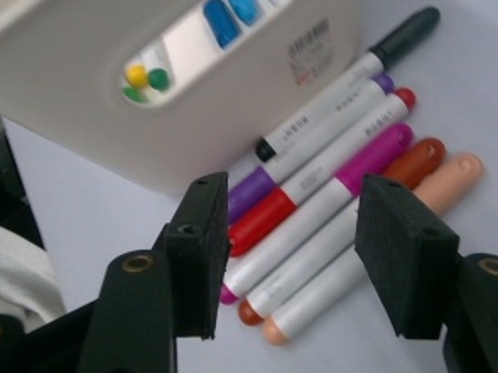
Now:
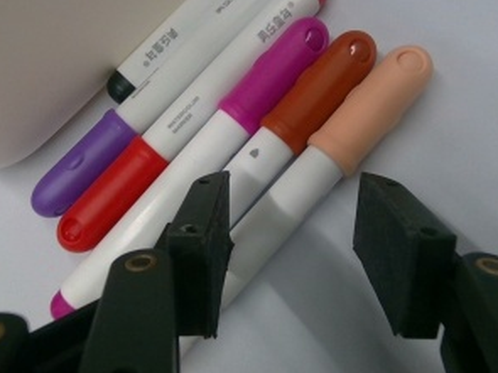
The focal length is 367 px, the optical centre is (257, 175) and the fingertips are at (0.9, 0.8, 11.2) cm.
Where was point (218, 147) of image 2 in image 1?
[332, 203]
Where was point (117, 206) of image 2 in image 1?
[259, 231]
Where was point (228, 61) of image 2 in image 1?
[343, 145]
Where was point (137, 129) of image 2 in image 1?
[276, 181]
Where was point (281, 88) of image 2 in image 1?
[377, 169]
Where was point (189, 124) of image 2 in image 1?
[314, 184]
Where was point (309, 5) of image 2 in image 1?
[402, 114]
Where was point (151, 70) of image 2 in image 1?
[288, 142]
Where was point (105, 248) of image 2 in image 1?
[248, 259]
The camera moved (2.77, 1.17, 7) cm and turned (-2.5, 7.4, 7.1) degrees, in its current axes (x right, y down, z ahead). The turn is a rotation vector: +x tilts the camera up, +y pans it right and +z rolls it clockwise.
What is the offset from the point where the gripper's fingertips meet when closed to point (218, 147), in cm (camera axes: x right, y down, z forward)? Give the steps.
Match in image 1: (332, 203)
Lens distortion: small
With the camera's turn undone = (332, 203) rotated by (2.5, -7.4, -7.1) degrees = (285, 180)
Parallax in x = 285 − 218 = 67 px
Pixels from centre = 285 − 257 = 28 px
Depth = (focal length × move right − pixels from centre × move ahead) ÷ parallax = (367 × 2.77 − 28 × 7) ÷ 67 = (1016.59 − 196) ÷ 67 = 820.59 ÷ 67 = 12.2 cm
Right of the camera = (x − centre x) × depth ÷ focal length = (218 − 257) × 12.2 ÷ 367 = -1.3 cm
Down from the camera = (y − centre y) × depth ÷ focal length = (147 − 175) × 12.2 ÷ 367 = -0.9 cm
From the fingertips = (right, down, depth) − fingertips = (-1.3, -0.9, 12.2) − (0.9, 0.8, 11.2) = (-2.2, -1.7, 1.0) cm
If I closed now, would that point be between the fingertips? no
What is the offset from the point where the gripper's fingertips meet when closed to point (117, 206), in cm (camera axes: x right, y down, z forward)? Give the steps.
Match in image 1: (259, 231)
Lens distortion: small
With the camera's turn undone = (259, 231) rotated by (2.5, -7.4, -7.1) degrees = (218, 217)
Parallax in x = 218 − 117 = 101 px
Pixels from centre = 218 − 257 = -39 px
Depth = (focal length × move right − pixels from centre × move ahead) ÷ parallax = (367 × 2.77 − (-39) × 7) ÷ 101 = (1016.59 − (-273)) ÷ 101 = 1289.59 ÷ 101 = 12.8 cm
Right of the camera = (x − centre x) × depth ÷ focal length = (117 − 257) × 12.8 ÷ 367 = -4.9 cm
Down from the camera = (y − centre y) × depth ÷ focal length = (206 − 175) × 12.8 ÷ 367 = 1.1 cm
From the fingertips = (right, down, depth) − fingertips = (-4.9, 1.1, 12.8) − (0.9, 0.8, 11.2) = (-5.8, 0.3, 1.6) cm
If I closed now, would that point be between the fingertips? no
